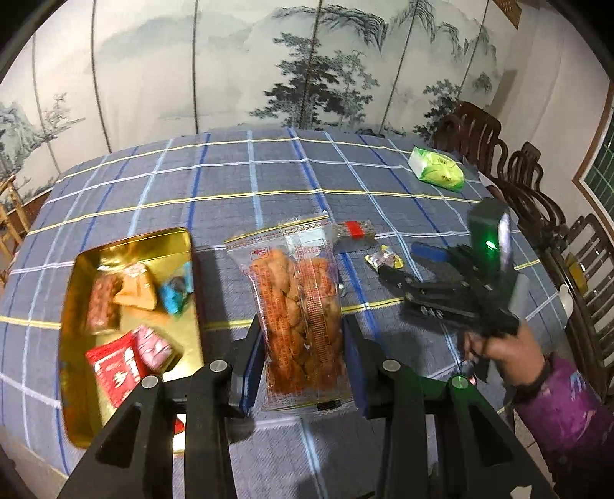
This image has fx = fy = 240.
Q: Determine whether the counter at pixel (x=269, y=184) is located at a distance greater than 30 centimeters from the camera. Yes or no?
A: yes
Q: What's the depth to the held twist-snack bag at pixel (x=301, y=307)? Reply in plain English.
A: 11.7 centimeters or so.
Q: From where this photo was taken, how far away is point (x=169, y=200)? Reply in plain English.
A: About 34.2 centimeters.
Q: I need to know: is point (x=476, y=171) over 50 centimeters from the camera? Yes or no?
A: yes
